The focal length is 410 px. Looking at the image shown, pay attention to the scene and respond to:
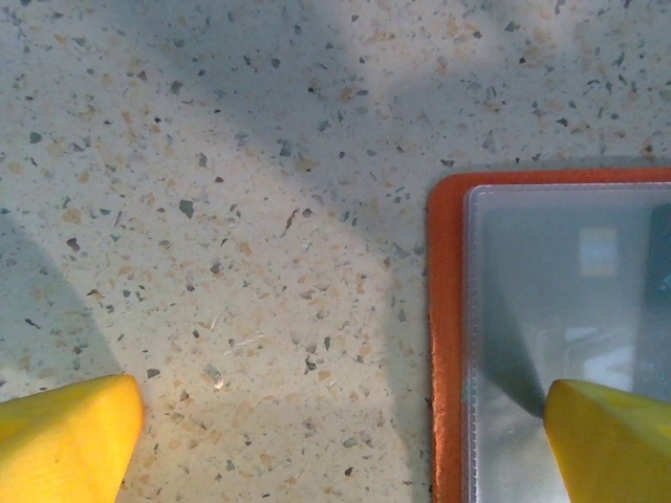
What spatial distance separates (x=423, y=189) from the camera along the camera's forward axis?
0.326 ft

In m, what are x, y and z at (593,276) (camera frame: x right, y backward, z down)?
(0.065, -0.101, 0.006)

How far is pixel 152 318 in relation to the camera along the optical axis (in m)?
0.096

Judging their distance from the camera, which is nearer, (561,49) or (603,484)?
(603,484)

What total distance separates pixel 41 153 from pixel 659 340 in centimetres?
15.8

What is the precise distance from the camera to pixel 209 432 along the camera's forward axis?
0.319ft

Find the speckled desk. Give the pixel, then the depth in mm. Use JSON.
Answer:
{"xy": [263, 210], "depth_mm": 98}

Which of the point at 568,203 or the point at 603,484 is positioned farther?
the point at 568,203

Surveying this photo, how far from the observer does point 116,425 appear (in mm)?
85

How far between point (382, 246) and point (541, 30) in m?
0.067

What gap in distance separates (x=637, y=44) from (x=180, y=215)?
0.121 metres

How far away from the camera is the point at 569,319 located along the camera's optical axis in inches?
3.98

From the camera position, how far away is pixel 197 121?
9.7 centimetres

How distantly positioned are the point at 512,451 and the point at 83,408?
9.7 cm

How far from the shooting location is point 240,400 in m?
0.097

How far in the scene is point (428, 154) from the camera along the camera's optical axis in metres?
0.099

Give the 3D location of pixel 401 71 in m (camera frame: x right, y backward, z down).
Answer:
(0.016, -0.099, -0.044)

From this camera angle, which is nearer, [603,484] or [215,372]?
[603,484]
